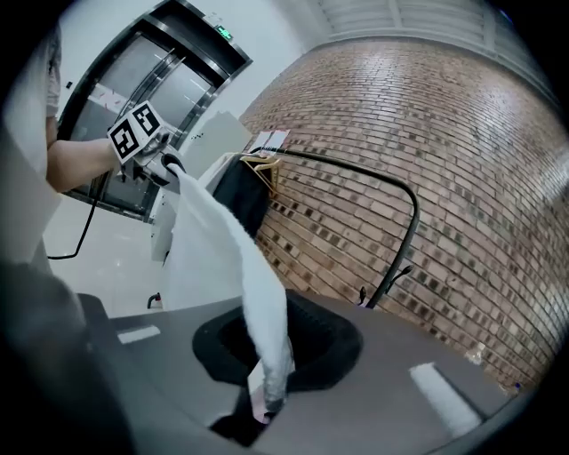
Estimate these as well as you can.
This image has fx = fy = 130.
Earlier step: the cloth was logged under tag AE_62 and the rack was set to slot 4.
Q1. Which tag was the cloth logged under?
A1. The cloth was logged under tag AE_62.

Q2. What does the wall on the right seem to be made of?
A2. Brownish bricks

Q3. Tell me if point (x=355, y=169) is nearer to the camera than 0.35 m.
A3. no

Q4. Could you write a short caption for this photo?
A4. A white cloth is stretched between a gripper and a raised hand-held device in a room with a brick wall.

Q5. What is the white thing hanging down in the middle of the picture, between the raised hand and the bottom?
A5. It is a piece of white cloth that looks like a towel.

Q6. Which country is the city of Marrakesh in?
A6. Morocco

